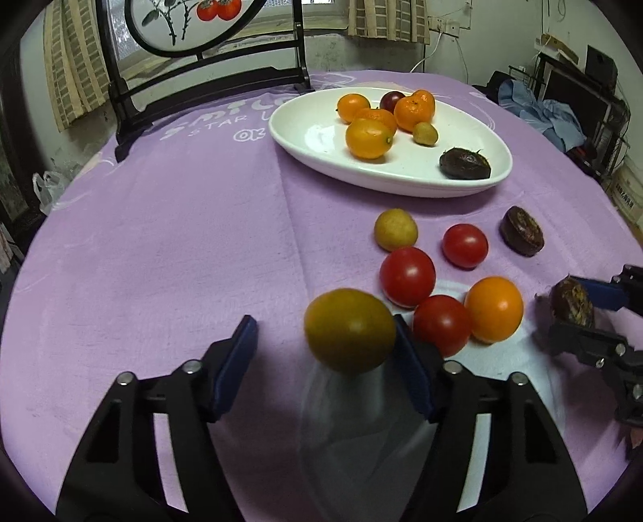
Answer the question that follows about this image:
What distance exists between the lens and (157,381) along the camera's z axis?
6.7cm

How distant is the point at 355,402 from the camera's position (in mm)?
98

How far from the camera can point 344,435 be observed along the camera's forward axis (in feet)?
0.290

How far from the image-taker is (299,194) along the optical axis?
18.5 cm

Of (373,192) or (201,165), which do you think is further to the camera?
(201,165)

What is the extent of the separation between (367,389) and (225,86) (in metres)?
0.461

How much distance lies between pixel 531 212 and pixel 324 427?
0.805ft

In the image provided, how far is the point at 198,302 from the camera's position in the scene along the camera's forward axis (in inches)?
5.14

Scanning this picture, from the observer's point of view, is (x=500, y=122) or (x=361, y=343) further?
(x=500, y=122)

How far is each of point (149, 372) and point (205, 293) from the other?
0.200ft

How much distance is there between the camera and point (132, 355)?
108 mm

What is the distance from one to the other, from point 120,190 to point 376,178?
281mm

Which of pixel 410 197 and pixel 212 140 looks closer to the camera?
pixel 410 197

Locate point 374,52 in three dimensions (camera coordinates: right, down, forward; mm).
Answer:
(230, -872, 779)

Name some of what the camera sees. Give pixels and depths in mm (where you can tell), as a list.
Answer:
- orange fruit (493, 309): 93 mm
- olive-yellow fruit (350, 330): 90 mm
- purple cloth (181, 241): 160 mm
- water chestnut (466, 163)
- painted round screen (193, 37)
- small yellow fruit (396, 229): 135 mm

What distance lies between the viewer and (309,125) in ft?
0.832

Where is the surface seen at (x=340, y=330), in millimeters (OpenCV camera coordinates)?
(7, 28, 90)

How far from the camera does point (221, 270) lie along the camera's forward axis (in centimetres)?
14.4
